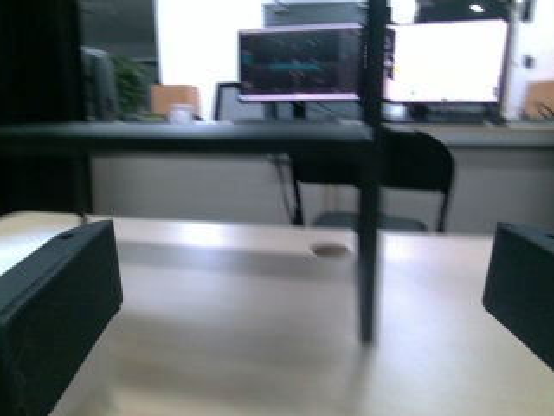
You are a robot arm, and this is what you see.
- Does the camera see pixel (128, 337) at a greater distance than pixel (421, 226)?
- no
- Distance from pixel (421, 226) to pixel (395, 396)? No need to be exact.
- approx. 1165 millimetres
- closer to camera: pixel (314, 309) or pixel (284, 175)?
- pixel (314, 309)
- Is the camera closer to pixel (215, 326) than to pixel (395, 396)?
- no
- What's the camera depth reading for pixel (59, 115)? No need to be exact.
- approx. 1412 millimetres
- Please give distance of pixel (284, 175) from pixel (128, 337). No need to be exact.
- approx. 1310 millimetres
